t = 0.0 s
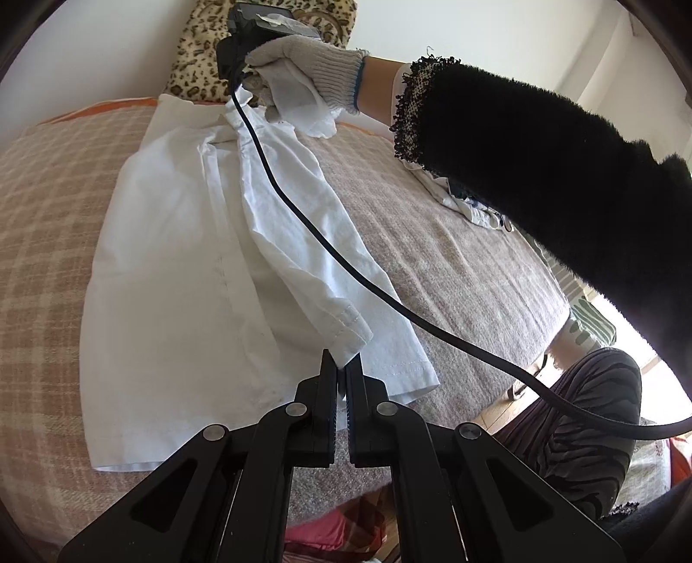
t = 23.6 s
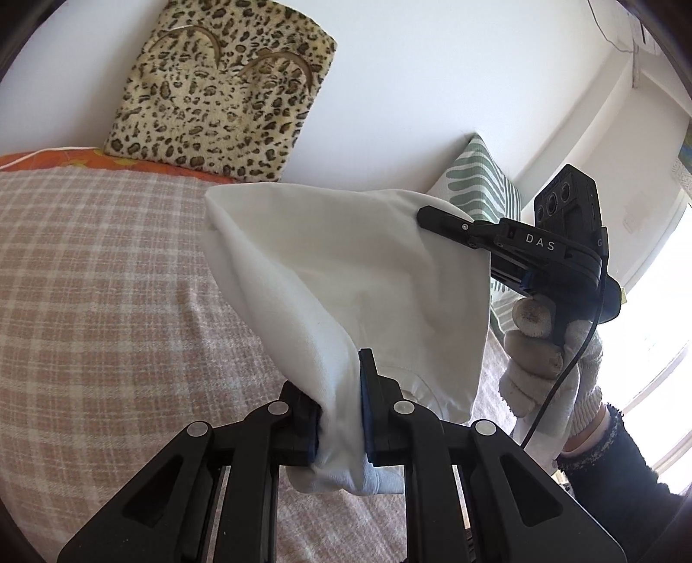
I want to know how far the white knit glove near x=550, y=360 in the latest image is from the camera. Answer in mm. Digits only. 141
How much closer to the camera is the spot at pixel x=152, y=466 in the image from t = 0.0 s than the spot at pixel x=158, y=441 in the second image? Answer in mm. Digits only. 59
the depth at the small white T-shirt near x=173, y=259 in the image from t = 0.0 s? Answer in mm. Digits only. 150
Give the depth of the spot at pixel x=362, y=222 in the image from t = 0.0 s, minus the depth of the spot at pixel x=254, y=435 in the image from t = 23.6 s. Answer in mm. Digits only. 209
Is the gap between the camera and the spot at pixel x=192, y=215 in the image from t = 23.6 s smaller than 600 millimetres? yes
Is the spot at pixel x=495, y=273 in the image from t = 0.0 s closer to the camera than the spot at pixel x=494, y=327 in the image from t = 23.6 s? yes
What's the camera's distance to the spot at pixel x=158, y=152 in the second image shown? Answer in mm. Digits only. 333
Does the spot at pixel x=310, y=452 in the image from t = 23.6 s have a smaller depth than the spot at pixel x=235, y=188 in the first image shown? yes
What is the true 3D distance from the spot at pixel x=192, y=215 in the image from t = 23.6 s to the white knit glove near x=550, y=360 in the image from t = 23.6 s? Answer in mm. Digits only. 420
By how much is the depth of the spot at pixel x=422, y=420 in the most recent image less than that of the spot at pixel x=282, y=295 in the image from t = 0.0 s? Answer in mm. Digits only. 104
